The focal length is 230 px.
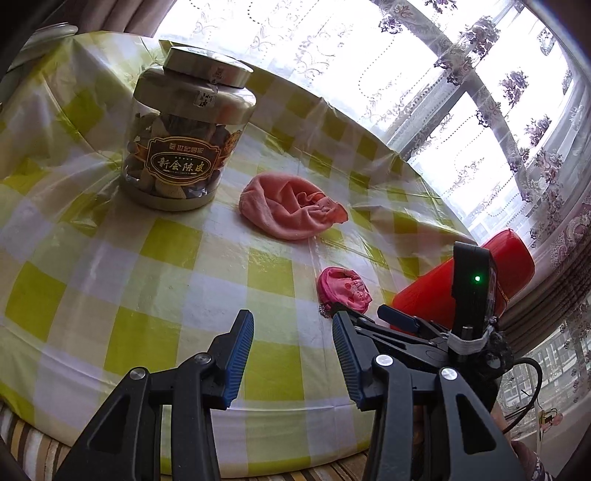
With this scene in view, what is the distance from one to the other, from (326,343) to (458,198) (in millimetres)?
802

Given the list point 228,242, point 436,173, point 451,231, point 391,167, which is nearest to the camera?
point 228,242

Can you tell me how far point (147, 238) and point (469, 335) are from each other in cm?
27.4

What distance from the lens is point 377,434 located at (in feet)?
0.151

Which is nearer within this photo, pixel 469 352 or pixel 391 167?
pixel 469 352

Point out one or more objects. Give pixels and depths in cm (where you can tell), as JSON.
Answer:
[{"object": "thermos", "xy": [513, 255]}, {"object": "purse", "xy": [344, 292], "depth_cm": 26.5}]

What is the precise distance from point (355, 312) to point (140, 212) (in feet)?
0.786

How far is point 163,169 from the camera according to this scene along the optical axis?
0.596ft

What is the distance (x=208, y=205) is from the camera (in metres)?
0.267

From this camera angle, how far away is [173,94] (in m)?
0.134

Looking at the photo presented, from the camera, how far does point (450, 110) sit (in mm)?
488

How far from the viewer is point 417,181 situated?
58.0 cm

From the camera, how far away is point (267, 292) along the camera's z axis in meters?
0.233

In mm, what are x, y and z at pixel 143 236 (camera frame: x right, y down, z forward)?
(-146, -19, 191)

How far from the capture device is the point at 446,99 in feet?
1.370

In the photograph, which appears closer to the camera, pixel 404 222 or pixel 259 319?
pixel 259 319

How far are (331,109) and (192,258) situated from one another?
477 millimetres

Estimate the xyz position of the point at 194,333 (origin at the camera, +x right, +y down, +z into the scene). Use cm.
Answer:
(-7.9, 6.3, 16.7)
